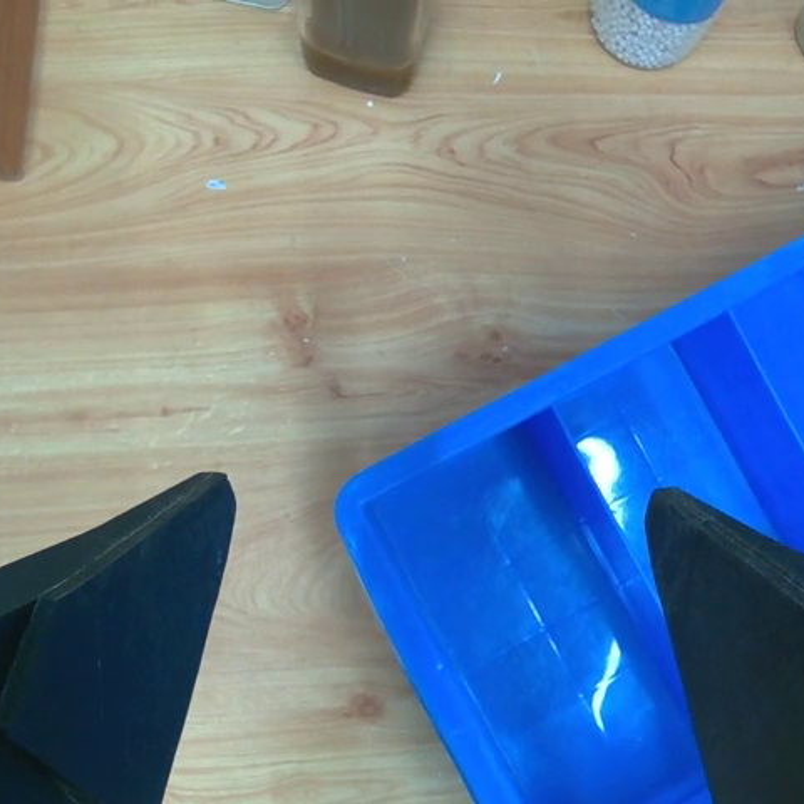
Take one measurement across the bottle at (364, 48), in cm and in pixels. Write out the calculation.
True size ≈ 5.5 cm
Edges: (302, 48), (422, 48)
Apparent size = 422 - 302 = 120 px
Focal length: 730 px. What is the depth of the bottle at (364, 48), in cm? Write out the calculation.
Distance = focal length * true size / apparent size = 730 * 5.5 / 120 = 33.5 cm
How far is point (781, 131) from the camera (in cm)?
36.7
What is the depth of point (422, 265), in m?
0.342
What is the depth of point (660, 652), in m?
0.331
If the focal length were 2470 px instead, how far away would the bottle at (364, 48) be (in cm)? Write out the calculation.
Distance = focal length * true size / apparent size = 2470 * 5.5 / 120 = 113.2 cm
